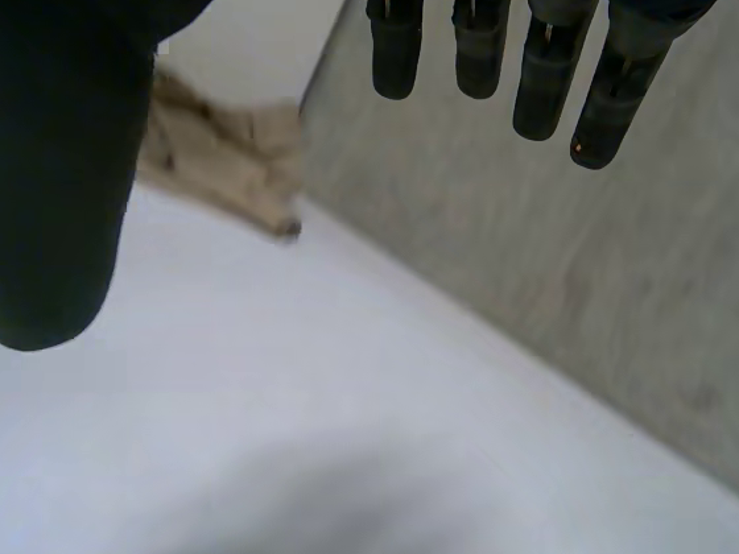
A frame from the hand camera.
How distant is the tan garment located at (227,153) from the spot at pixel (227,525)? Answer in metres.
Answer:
0.57 m.
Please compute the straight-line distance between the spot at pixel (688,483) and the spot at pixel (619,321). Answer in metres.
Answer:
0.19 m.
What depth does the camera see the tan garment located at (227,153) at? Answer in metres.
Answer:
0.69 m.
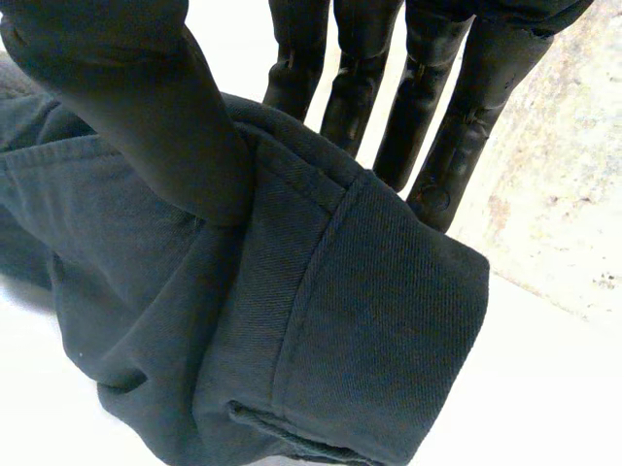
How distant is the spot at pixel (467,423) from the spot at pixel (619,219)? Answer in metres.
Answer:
0.44 m.
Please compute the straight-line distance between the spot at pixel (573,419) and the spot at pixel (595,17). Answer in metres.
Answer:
0.54 m.
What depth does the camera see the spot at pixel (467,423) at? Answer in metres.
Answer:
0.29 m.
